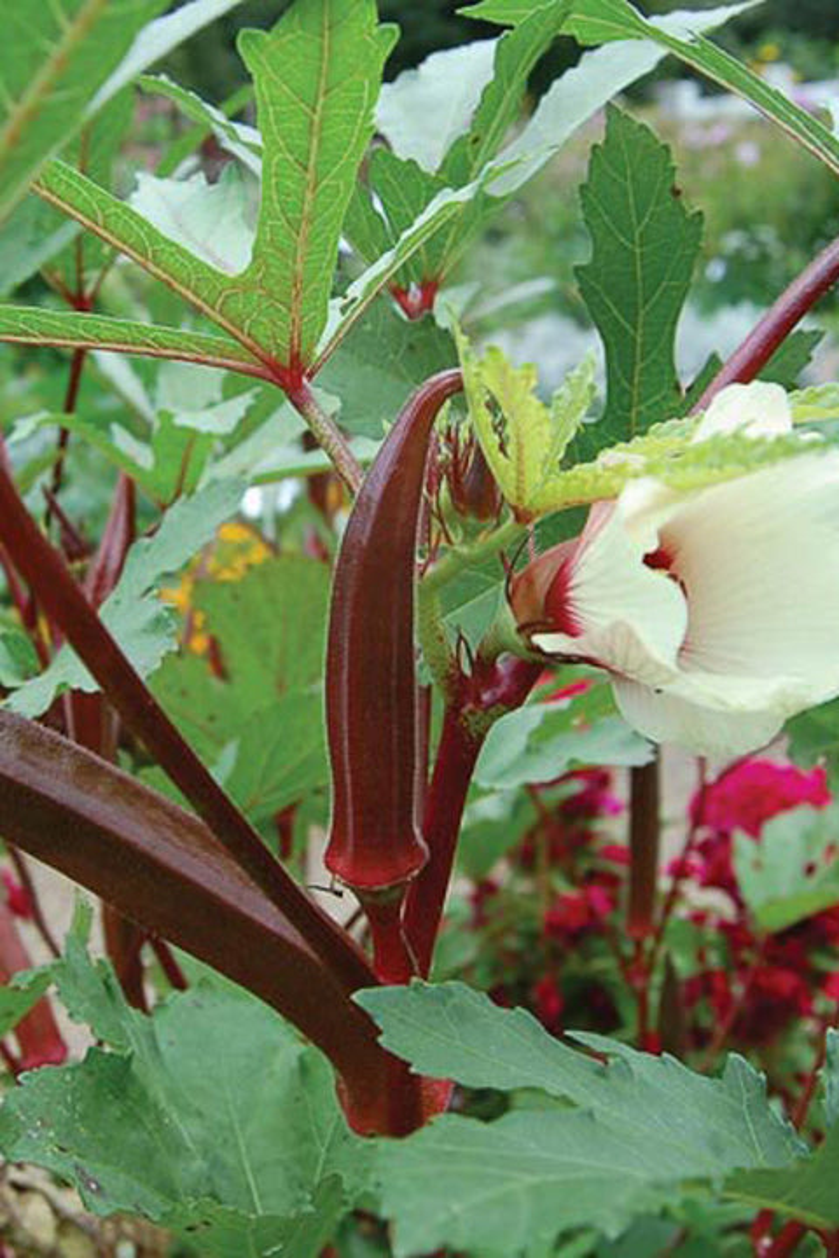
Q: What's the minimum gripper opening that fits around the ripening okra pod at (378, 664)? Report lengths in millimeters. Answer in a sentence.
A: A grasp on the ripening okra pod at (378, 664) requires a jaw opening of about 23 mm.
Q: how big is the ripening okra pod at (378, 664) lengthwise
Report lengths in millimeters. Answer in a sentence.
A: Based on the photo, the length of the ripening okra pod at (378, 664) is estimated at 141 mm.
Q: Which is the more faraway one, the okra leaf at (637, 276) or the flower petal at (619, 603)? Answer in a sentence.
A: Of the okra leaf at (637, 276) and the flower petal at (619, 603), the camera is farther from the okra leaf.
Q: how wide would u say the flower petal at (619, 603) is
Report lengths in millimeters. Answer in a sentence.
A: The real width of the flower petal at (619, 603) is roughly 44 mm.
Q: From the camera, how far is the ripening okra pod at (378, 664)? Report lengths in millimeters. Answer in a sentence.
A: In camera coordinates, the ripening okra pod at (378, 664) has a depth of 667 mm.
Q: What is the true 3D distance from the okra leaf at (637, 276) to the ripening okra pod at (378, 664)? Report lengths in millimeters. Answer in a sentence.
A: The real-world distance between the okra leaf at (637, 276) and the ripening okra pod at (378, 664) is approximately 215 mm.
